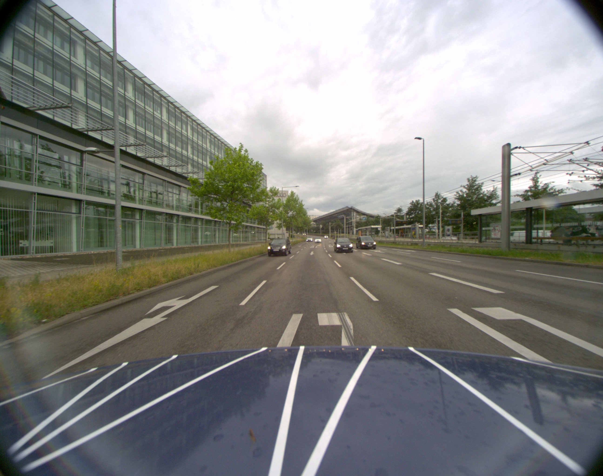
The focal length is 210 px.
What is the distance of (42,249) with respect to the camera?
54.3 ft

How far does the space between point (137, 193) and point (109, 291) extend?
19.3 meters

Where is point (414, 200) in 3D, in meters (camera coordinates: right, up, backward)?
(36.95, 13.20, -70.11)

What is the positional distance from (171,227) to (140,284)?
22.7 metres

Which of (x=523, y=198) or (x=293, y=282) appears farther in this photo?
(x=523, y=198)

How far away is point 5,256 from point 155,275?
11451mm

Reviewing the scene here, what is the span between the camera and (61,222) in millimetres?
16107

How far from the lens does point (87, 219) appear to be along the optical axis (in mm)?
17469

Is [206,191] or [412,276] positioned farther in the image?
[206,191]

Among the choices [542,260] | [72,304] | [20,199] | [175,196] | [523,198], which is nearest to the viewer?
[72,304]

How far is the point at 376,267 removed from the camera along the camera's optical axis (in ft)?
35.7

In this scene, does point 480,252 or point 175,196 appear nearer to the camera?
point 480,252

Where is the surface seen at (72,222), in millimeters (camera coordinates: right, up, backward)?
(-17115, 1314, -15749)

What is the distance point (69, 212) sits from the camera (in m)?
15.9

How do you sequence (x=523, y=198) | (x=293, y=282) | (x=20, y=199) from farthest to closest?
1. (x=523, y=198)
2. (x=20, y=199)
3. (x=293, y=282)

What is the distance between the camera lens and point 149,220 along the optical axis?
76.6 feet

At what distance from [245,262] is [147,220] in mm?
15669

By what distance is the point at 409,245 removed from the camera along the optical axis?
27304 mm

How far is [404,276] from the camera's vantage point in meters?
8.37

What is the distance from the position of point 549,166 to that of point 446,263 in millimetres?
9642

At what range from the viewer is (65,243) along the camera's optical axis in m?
16.1

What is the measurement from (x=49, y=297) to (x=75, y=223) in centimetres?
1564

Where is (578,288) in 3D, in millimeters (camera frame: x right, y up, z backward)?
(7775, -1349, -5967)
